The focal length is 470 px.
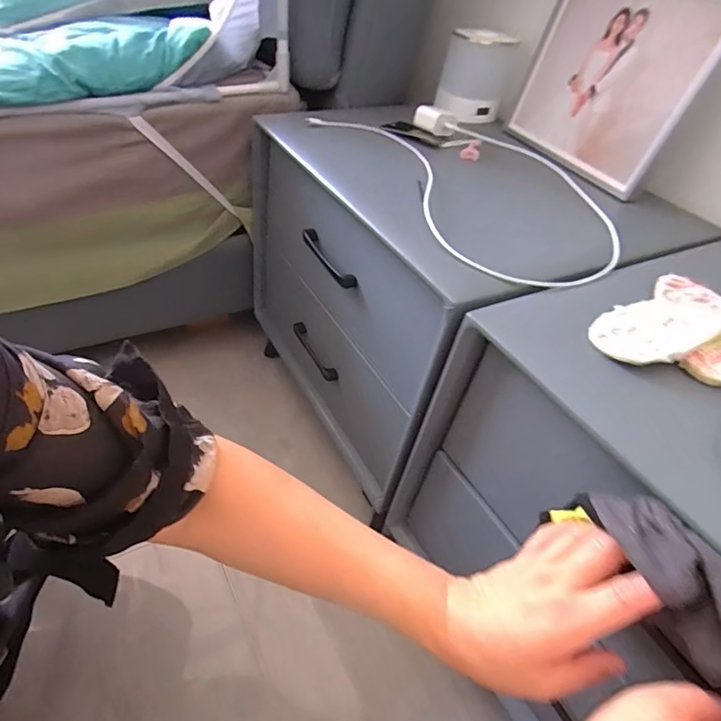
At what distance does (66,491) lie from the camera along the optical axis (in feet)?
0.78

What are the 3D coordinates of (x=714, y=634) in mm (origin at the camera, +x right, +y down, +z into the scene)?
(193, 152, 270)

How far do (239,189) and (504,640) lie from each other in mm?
768

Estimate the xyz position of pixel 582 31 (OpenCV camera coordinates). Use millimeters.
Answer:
(273, -409, 649)

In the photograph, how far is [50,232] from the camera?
0.67 m

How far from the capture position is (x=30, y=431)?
0.21 meters

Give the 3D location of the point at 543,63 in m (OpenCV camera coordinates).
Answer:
(0.246, -0.405, 0.703)

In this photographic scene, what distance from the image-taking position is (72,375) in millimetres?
252

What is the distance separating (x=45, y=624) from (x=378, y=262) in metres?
0.69

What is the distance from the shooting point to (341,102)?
77.9 cm

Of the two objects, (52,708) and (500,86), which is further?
(500,86)

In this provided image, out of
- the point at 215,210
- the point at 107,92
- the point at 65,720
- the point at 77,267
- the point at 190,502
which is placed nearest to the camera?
the point at 190,502

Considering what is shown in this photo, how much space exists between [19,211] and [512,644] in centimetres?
78.5

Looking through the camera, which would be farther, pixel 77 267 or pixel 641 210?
pixel 77 267

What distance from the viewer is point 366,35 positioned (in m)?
0.74

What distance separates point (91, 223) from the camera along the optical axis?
70.8cm

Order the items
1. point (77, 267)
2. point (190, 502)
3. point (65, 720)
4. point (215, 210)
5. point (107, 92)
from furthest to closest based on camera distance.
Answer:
1. point (215, 210)
2. point (77, 267)
3. point (107, 92)
4. point (65, 720)
5. point (190, 502)

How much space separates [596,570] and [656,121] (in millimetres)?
515

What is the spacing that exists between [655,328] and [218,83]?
699mm

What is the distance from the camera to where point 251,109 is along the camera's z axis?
763mm

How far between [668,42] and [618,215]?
0.590ft

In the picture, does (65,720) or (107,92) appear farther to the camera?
(107,92)

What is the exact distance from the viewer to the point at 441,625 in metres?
0.30
